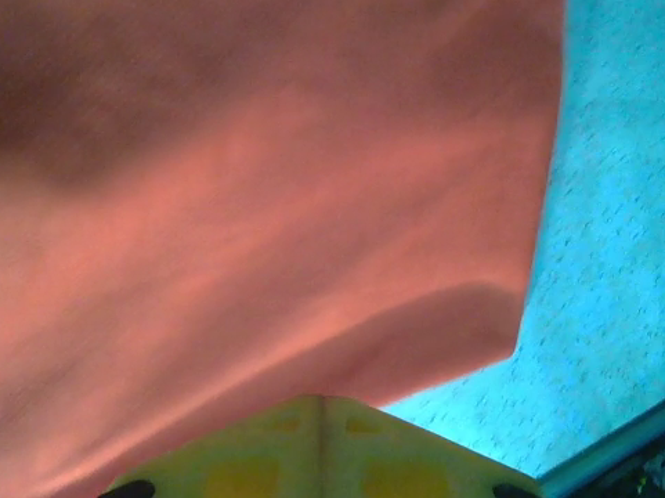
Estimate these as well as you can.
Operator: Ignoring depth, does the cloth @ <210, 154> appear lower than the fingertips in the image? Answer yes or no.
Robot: No.
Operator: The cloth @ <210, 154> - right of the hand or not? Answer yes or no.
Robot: no
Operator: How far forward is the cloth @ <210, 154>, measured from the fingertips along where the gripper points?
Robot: The cloth @ <210, 154>: 0.085 metres.
